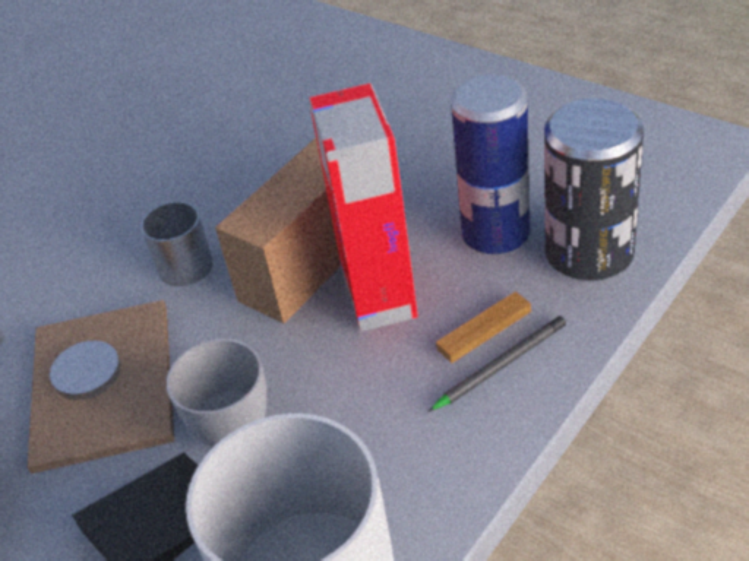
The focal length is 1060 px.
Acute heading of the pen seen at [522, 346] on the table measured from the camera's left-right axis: 36°
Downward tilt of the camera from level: 45°
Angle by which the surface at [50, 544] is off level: 0°
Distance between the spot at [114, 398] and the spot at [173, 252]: 123 mm
